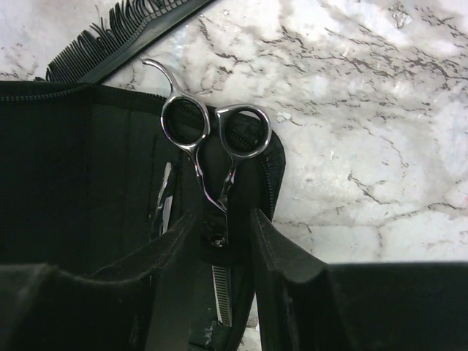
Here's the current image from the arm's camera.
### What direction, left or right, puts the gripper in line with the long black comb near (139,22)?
My answer: left.

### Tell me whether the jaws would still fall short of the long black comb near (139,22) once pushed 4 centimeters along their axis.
Yes.

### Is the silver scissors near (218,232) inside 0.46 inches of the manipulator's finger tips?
No.

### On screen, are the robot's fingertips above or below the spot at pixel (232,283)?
In the 2D image, the robot's fingertips are above the spot at pixel (232,283).

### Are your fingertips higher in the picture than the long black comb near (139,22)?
No.

